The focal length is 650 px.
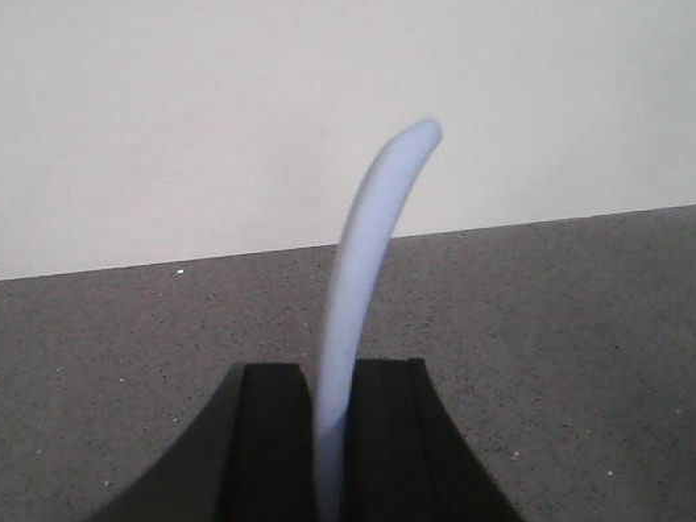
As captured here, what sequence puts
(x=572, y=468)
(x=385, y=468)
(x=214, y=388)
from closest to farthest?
(x=385, y=468), (x=572, y=468), (x=214, y=388)

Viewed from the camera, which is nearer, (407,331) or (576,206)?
(407,331)

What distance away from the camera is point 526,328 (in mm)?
548

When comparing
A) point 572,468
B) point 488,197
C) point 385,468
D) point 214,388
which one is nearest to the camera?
point 385,468

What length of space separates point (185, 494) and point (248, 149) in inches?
21.08

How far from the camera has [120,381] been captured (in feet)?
1.717

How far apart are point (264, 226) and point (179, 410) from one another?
214mm

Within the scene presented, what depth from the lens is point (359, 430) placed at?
0.097 metres

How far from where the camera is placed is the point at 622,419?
1.535 ft

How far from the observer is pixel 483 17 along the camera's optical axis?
1.790 ft

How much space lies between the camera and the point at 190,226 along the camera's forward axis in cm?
63.3

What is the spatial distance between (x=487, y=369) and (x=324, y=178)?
233mm

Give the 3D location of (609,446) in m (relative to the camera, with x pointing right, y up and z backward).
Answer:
(0.175, -0.124, -0.451)

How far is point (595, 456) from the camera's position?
44.5 centimetres

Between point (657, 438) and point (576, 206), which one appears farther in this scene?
point (576, 206)

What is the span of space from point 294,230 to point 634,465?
359 millimetres

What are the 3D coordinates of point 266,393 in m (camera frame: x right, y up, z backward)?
(-0.013, -0.021, -0.104)

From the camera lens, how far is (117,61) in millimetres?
531

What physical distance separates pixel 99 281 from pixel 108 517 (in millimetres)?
605

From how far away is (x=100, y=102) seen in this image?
1.800 ft

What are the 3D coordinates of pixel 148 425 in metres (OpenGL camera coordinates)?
(-0.149, -0.122, -0.487)

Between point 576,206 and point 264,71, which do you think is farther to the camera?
point 576,206
